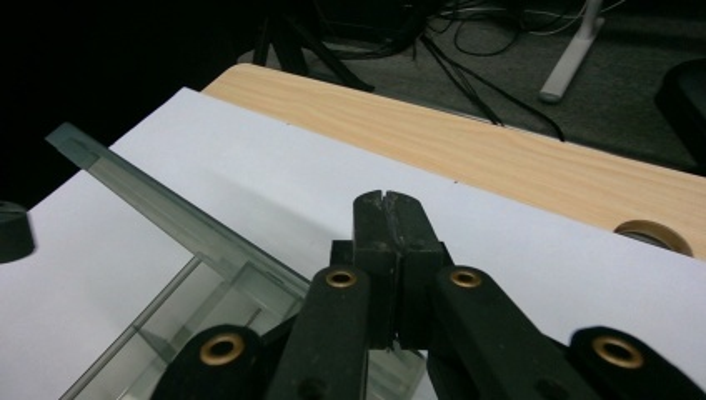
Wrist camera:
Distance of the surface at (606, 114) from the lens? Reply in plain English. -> It's roughly 1.150 m from the lens.
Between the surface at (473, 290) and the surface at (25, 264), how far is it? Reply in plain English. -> ~0.460 m
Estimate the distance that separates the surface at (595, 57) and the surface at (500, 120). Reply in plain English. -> Roughly 0.467 m.
